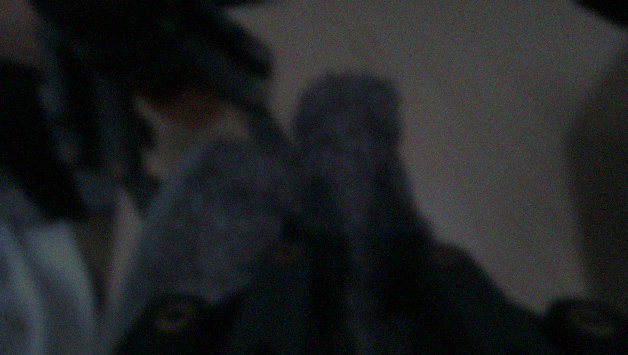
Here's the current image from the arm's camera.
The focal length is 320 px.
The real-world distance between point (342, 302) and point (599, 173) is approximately 24.6 cm.
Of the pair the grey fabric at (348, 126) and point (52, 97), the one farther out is point (52, 97).
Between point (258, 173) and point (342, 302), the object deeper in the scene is point (258, 173).
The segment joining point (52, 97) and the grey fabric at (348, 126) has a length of 13.5 cm.
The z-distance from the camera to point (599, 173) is 22.5 cm.
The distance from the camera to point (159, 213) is 10.1 cm.
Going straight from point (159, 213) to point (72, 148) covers 7.2 cm.
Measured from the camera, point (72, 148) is 13.9 cm away.
